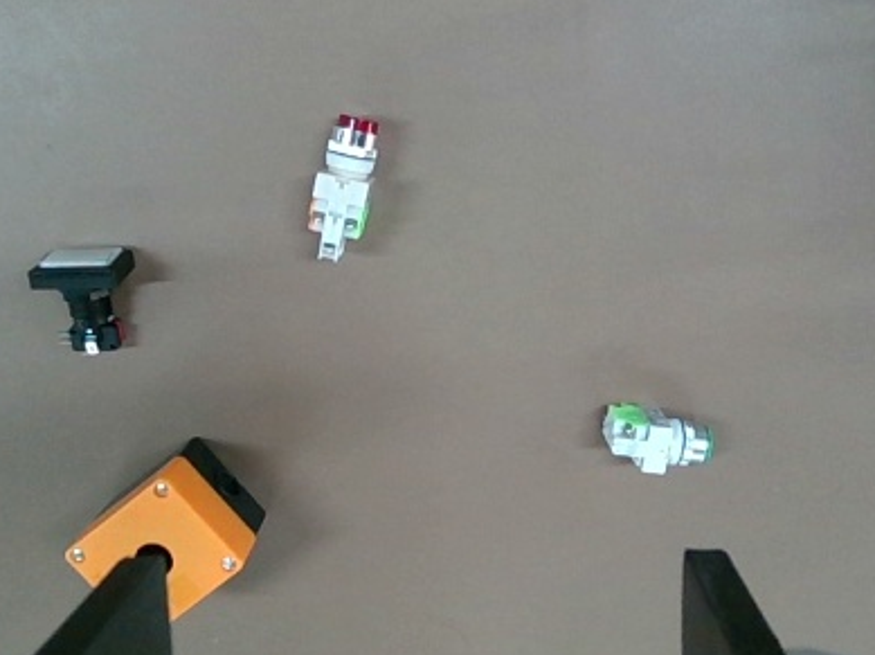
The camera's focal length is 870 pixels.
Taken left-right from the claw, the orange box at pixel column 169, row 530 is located 17.1 centimetres to the left.
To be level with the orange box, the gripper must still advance 32.0 centimetres.
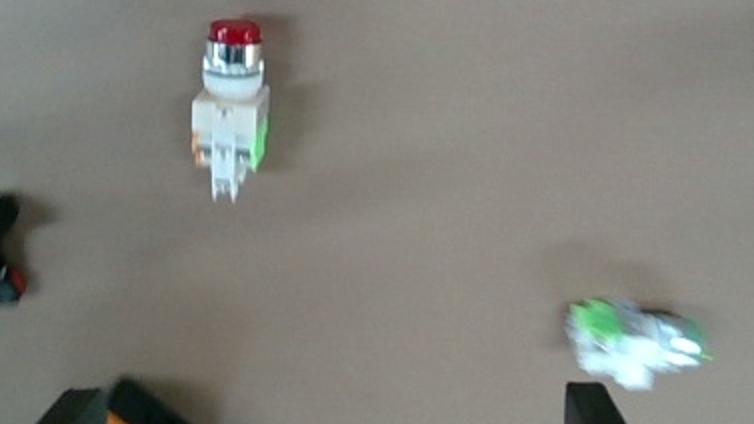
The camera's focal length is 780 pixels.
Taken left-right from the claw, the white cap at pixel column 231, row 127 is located 6.4 centimetres to the left.
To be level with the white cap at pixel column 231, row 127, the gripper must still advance 20.1 centimetres.
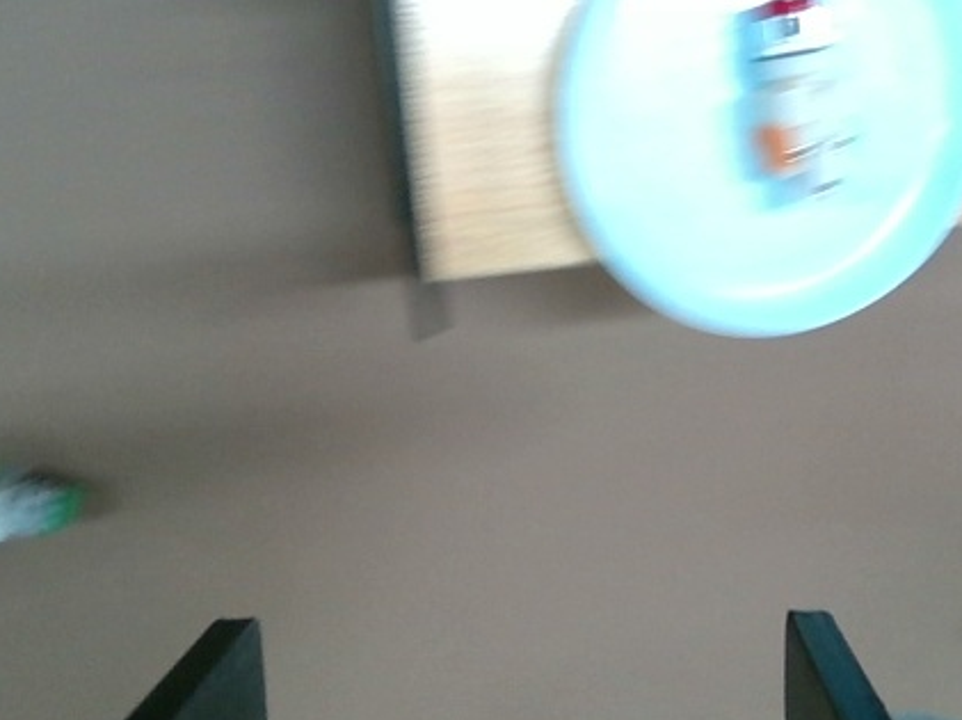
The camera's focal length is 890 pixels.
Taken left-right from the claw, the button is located 9.3 centimetres to the right.
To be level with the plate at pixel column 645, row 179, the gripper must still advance 20.5 centimetres.
